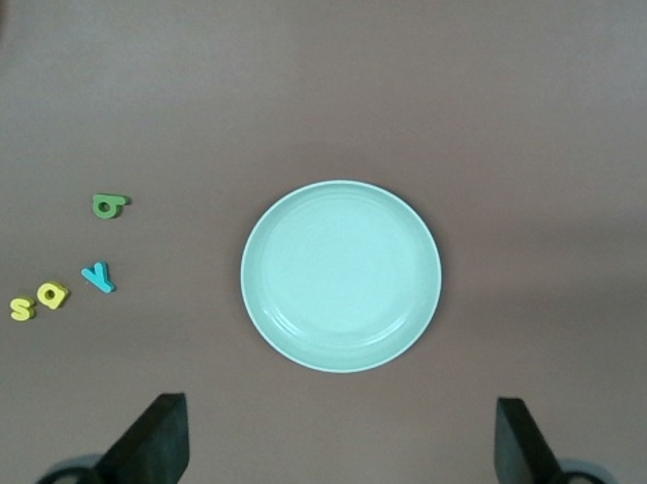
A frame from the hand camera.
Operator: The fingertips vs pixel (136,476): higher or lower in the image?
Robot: higher
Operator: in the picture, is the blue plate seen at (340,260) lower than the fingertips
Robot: no
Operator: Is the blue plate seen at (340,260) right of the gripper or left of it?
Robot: left
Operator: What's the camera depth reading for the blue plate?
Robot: 53.6cm
